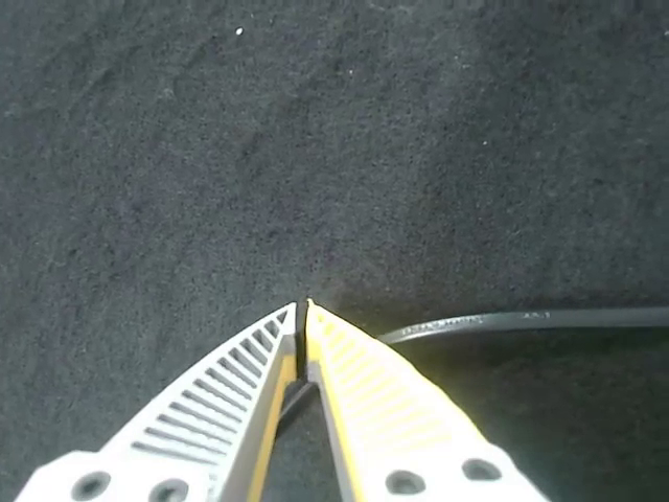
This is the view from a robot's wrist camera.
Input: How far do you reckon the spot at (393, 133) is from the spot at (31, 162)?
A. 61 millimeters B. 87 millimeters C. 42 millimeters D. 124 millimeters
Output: D
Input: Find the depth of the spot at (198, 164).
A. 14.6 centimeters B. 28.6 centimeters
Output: A
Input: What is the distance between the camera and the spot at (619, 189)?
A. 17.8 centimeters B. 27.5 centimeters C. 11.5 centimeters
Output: C
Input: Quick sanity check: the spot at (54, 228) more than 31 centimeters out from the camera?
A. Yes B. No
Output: B
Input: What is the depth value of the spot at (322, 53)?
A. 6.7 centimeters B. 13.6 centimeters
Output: B
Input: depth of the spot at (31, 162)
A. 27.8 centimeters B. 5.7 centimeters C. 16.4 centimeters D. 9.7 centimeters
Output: C
